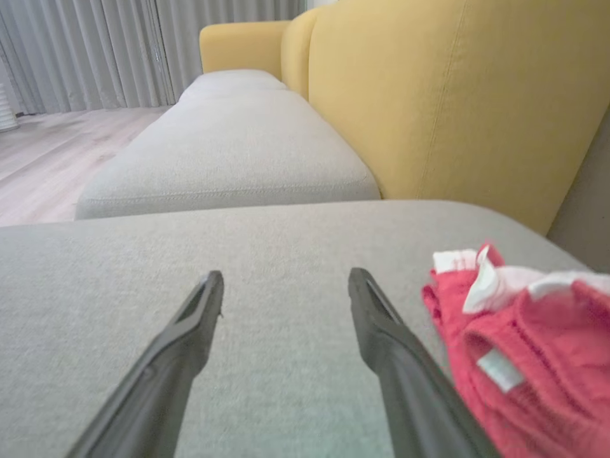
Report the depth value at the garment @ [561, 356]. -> Around 14 centimeters.
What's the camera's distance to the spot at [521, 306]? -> It's 15 centimeters away.
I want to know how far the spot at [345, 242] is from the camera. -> Somewhere near 30 centimeters.
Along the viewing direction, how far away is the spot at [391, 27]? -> Its depth is about 58 centimeters.
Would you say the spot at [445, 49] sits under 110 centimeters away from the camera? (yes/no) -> yes
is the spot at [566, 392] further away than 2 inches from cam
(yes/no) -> yes
